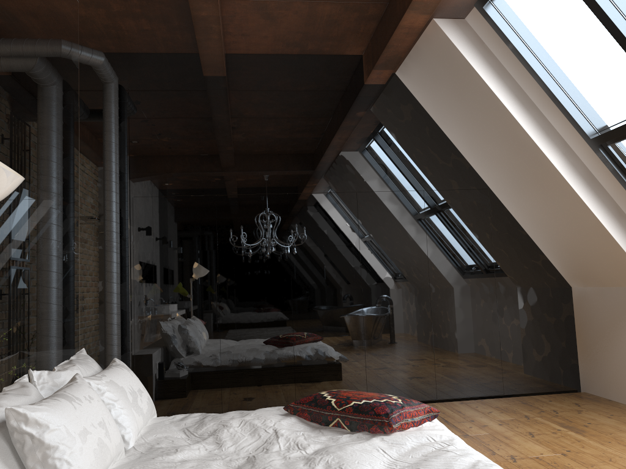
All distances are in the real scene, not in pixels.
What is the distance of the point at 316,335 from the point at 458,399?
1475mm

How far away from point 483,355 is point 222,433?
127 inches

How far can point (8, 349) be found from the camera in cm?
273

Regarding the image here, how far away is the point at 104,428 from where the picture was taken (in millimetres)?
2182

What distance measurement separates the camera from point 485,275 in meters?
5.25

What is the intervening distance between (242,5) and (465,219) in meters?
2.82

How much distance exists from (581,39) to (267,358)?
3.52m

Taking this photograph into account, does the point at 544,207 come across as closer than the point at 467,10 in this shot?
No

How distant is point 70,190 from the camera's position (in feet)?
12.5

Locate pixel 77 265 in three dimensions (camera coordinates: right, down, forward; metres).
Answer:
(-1.69, 0.23, 3.91)

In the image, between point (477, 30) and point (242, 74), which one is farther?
point (242, 74)

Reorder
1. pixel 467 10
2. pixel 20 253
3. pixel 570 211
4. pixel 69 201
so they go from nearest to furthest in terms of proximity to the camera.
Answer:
pixel 20 253 → pixel 69 201 → pixel 467 10 → pixel 570 211

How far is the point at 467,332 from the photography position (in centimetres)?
517

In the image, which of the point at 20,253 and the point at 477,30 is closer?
the point at 20,253

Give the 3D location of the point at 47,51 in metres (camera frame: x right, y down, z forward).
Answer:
(-1.68, -1.16, 3.43)

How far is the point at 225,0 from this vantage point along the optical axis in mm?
4216

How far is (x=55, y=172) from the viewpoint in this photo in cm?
350

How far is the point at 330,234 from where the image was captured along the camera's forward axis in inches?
201

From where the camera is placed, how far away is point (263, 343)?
493cm

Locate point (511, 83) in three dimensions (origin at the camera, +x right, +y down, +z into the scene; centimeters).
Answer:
(157, -119, 429)

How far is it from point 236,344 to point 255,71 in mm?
2570

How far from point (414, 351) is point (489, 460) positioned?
2875 mm

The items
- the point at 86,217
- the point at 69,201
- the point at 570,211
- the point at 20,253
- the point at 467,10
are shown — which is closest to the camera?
the point at 20,253
